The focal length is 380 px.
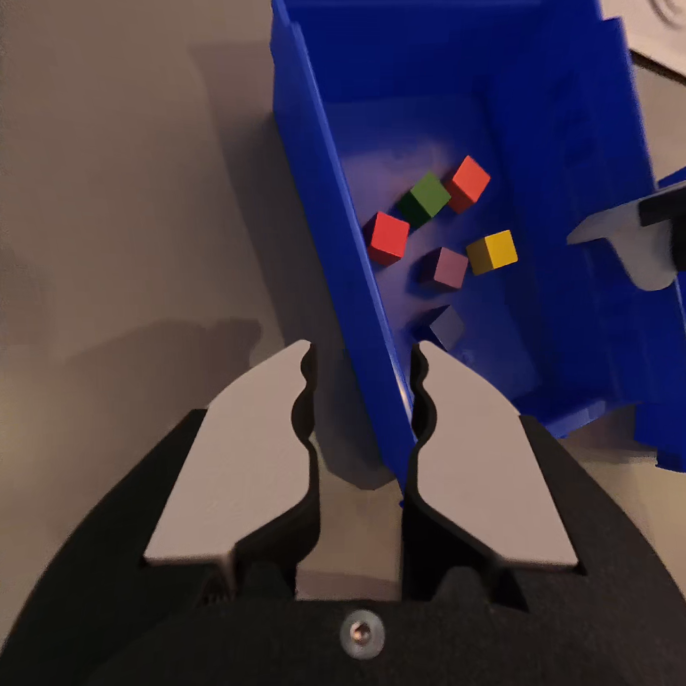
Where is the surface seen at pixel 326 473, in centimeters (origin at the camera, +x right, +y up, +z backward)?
(-1.1, -9.7, -26.9)

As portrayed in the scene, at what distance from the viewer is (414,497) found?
0.070 metres

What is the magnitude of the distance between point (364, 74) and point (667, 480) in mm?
475

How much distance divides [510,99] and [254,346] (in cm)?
27.7

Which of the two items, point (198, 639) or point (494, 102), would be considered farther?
point (494, 102)

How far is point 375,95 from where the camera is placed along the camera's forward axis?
290 mm

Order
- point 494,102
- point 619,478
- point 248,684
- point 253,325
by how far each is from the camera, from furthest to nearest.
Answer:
point 619,478 > point 494,102 > point 253,325 > point 248,684

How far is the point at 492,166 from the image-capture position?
32.4 centimetres

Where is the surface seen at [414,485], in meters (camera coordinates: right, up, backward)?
(0.014, -0.029, -0.072)

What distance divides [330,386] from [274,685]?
0.760 feet

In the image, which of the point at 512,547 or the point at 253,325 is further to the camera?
the point at 253,325

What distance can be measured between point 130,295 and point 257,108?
15.1 cm

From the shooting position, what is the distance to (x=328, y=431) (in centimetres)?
27.1

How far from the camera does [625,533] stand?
6.1cm

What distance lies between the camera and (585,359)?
304 mm

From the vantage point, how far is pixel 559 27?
26.2 cm

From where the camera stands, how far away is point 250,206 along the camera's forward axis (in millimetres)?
266
